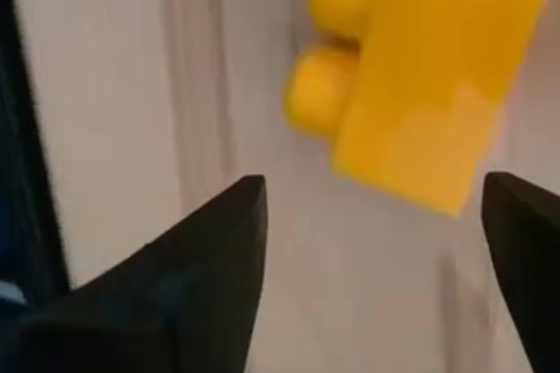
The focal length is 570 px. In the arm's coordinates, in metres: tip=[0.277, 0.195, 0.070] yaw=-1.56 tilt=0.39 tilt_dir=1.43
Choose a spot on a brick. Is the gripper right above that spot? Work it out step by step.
Brick: pixel (424, 75)
Where the gripper would land: (422, 138)
Error right in the image: about -0.001 m
Error up in the image: about 0.017 m
Image right, in the arm's axes = (cos(yaw), sin(yaw)) = (cos(-1.56), sin(-1.56)) = (0.011, -1.000)
Image up, in the arm's axes = (-sin(yaw), cos(yaw)) = (1.000, 0.011)
Move = error right * image right + error up * image up = -0.001 * (0.011, -1.000) + 0.017 * (1.000, 0.011) = (0.017, 0.001) m
New position = tip + move = (0.277, 0.195) + (0.017, 0.001) = (0.294, 0.196) m
Distance to move = sqrt(0.017^2 + 0.001^2) = 0.017 m
Lined up (within 0.02 m)? 0.017 < 0.02, so yes
